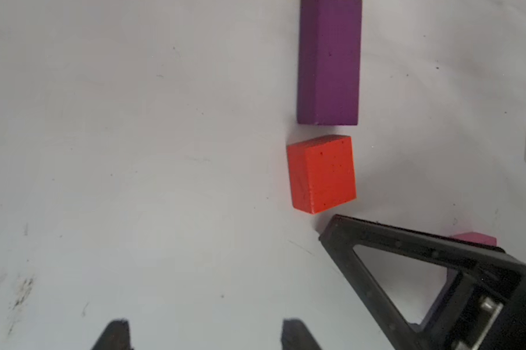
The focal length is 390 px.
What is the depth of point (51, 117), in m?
0.145
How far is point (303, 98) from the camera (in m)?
0.191
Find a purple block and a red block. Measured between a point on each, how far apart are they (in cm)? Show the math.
Purple block: pixel (326, 43), depth ~ 18.4 cm
Red block: pixel (323, 174), depth ~ 18.5 cm
Gap across the image ~ 5.8 cm
Depth gap = 18.5 - 18.4 = 0.1 cm
Straight-line distance = sqrt(gap across the image**2 + depth gap**2) = sqrt(5.8**2 + 0.1**2) = 5.8 cm
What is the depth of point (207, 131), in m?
0.174
